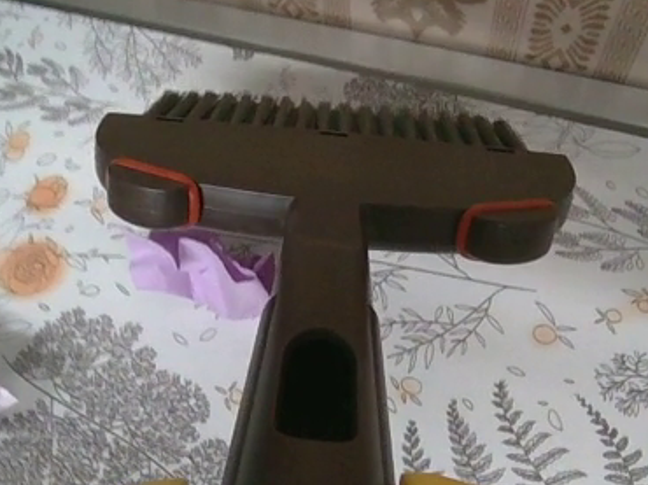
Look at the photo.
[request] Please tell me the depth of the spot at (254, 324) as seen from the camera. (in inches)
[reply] 11.3
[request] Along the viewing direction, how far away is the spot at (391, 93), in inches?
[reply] 13.0
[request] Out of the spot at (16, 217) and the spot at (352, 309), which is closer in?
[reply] spot at (352, 309)
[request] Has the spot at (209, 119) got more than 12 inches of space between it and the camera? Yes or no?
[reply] no
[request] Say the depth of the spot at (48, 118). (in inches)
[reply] 13.6
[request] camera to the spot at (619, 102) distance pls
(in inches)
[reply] 12.9
